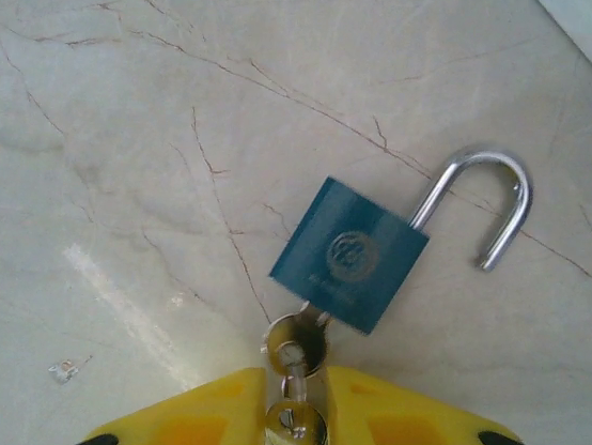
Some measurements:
[request] Give the pixel coordinates of a small blue-grey padlock. Write null for anything that's not in the picture.
[reply] x=351, y=254
[request] I need the actual distance from the spot at x=167, y=63 to the spot at x=473, y=71, not the on-screen one. [inches]
[reply] 2.7 inches
[request] Guess how far the spot at x=315, y=213 is from the lens. [inches]
[reply] 3.4 inches
